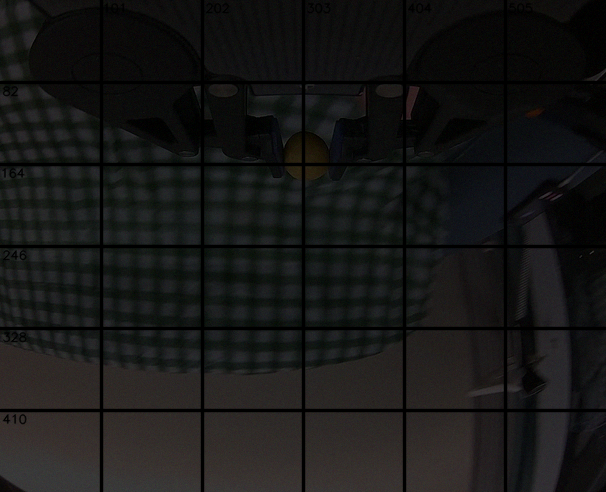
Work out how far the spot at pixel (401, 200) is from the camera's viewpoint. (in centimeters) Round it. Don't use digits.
sixty-seven centimetres
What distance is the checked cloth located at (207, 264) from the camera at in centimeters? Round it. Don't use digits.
sixty-six centimetres
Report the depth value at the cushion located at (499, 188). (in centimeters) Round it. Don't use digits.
forty-three centimetres
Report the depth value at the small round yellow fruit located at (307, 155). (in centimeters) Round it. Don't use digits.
thirteen centimetres
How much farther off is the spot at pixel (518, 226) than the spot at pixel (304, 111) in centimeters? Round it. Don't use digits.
thirty-six centimetres
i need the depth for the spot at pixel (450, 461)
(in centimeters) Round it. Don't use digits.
seventy-nine centimetres
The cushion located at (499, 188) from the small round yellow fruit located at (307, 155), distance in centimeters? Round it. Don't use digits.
forty-seven centimetres
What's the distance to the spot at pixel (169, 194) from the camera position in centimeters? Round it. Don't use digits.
fifty-eight centimetres
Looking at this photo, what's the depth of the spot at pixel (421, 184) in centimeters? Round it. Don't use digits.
sixty-one centimetres
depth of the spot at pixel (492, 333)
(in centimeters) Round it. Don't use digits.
eighty-six centimetres
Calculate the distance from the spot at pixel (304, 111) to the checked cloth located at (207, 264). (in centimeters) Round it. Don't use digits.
forty-two centimetres
